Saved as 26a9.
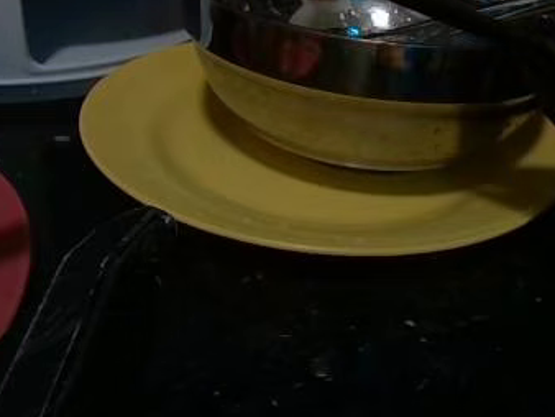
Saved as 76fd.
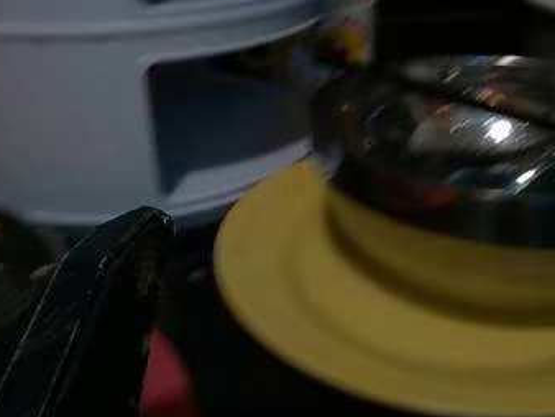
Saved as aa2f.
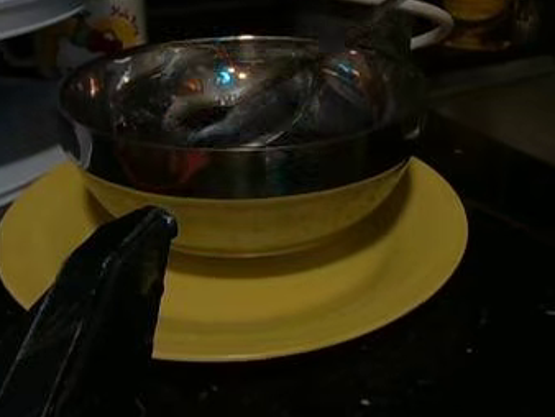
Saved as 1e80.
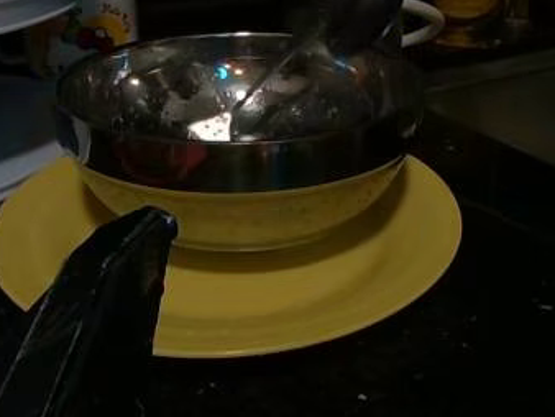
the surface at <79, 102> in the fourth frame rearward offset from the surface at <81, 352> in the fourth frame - 22.6 centimeters
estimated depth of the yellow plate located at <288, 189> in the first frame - 27.4 centimeters
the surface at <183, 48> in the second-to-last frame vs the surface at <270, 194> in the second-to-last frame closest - The surface at <270, 194> in the second-to-last frame
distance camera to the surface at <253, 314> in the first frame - 21.5 centimeters
